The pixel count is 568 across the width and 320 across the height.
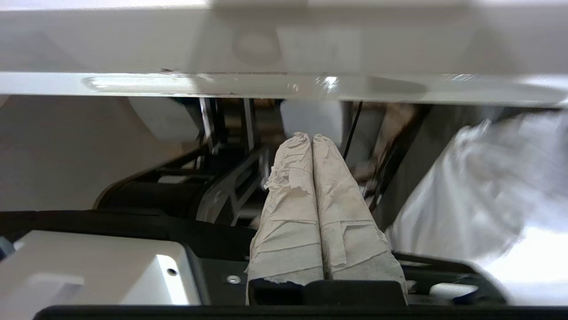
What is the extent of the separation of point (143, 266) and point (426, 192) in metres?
0.758

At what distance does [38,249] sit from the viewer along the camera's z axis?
300mm

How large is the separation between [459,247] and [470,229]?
0.056 m

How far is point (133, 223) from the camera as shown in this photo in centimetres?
33.8

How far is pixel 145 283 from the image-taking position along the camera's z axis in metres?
0.275

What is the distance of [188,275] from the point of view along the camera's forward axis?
12.00 inches

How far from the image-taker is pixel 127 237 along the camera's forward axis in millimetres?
324

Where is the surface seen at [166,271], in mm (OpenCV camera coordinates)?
(-124, 113, 296)

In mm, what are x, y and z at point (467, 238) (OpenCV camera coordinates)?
(408, 169, 635)

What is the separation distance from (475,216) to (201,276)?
587 mm

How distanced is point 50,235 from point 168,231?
5.23 inches

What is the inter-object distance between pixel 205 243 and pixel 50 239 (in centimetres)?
17.4

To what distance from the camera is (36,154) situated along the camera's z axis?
2.619 ft

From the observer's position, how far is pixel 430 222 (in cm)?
79.2

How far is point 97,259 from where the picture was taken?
28.8 centimetres

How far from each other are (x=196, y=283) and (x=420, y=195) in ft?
2.397

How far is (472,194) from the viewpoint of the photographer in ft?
2.025

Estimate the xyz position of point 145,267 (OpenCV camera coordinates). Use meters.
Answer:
(-0.138, 0.103, 0.280)
